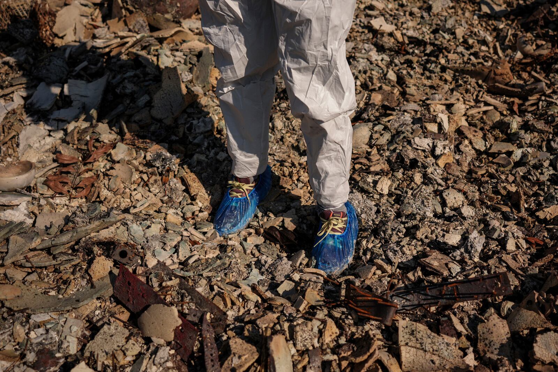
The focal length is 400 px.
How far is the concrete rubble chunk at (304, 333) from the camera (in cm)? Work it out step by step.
Endpoints: (306, 321), (306, 349)
Physical size ~ 14.7 cm
Size in the image = 349 - 321 = 28 px
Distance = focal length * physical size / size in the image = 400 * 14.7 / 28 = 210.0 cm
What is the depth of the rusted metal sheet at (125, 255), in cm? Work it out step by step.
Endpoints: (114, 250), (139, 262)
Physical size ~ 16.9 cm
Size in the image = sqrt((139 - 114)**2 + (262 - 250)**2) = 28 px
Distance = focal length * physical size / size in the image = 400 * 16.9 / 28 = 241.4 cm
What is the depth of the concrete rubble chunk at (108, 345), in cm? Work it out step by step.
Endpoints: (117, 322), (85, 356)
Physical size ~ 24.6 cm
Size in the image = sqrt((117 - 85)**2 + (356 - 322)**2) = 47 px
Distance = focal length * physical size / size in the image = 400 * 24.6 / 47 = 209.4 cm
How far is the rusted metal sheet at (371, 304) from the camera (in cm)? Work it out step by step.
Endpoints: (345, 293), (394, 315)
Physical size ~ 28.9 cm
Size in the image = sqrt((394 - 345)**2 + (315 - 293)**2) = 54 px
Distance = focal length * physical size / size in the image = 400 * 28.9 / 54 = 214.1 cm
